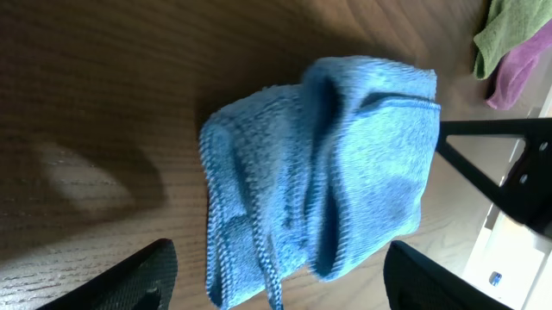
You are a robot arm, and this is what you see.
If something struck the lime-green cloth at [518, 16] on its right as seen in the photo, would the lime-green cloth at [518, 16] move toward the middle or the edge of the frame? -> The middle
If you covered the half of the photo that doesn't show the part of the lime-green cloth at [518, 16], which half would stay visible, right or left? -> Right
